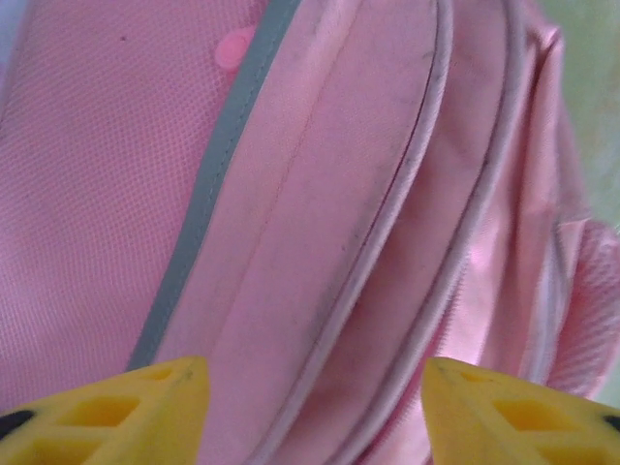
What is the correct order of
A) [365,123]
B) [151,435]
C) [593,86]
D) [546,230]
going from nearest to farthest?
[151,435], [365,123], [546,230], [593,86]

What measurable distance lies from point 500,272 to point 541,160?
4.1 centimetres

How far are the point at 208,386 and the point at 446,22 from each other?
0.115m

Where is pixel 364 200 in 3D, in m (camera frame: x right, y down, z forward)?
(0.016, -0.009, 0.109)

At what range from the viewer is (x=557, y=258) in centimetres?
13.4

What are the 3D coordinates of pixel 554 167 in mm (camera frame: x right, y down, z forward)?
(86, -23, 132)

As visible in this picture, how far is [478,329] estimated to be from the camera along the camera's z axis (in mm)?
132

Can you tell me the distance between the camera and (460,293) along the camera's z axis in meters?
0.125

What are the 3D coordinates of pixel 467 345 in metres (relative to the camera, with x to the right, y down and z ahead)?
(0.054, 0.039, 0.129)

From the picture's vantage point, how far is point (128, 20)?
0.390 feet

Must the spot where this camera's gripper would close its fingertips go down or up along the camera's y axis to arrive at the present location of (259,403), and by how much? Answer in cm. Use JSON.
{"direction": "down", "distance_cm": 2.3}

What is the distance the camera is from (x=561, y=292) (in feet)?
0.441

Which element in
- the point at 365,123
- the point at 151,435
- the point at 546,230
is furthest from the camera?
the point at 546,230

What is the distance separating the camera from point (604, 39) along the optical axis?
7.50 inches

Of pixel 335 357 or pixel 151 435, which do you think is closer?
pixel 151 435

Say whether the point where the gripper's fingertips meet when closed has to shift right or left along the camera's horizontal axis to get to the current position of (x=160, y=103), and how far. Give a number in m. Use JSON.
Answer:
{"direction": "left", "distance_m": 0.049}

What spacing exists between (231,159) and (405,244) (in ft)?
0.192

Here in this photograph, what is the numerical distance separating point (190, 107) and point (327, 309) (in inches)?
2.99

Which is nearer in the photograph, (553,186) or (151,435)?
(151,435)

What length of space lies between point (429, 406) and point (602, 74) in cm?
19.9

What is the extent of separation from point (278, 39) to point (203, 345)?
0.096 metres

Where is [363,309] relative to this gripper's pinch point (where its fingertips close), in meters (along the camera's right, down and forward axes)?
(0.016, -0.006, 0.023)

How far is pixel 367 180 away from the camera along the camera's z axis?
0.109 m

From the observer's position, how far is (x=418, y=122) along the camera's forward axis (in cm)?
10.6

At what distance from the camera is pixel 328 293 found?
111mm

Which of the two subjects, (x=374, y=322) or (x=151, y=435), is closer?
(x=151, y=435)

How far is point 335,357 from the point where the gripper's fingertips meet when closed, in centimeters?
2.8
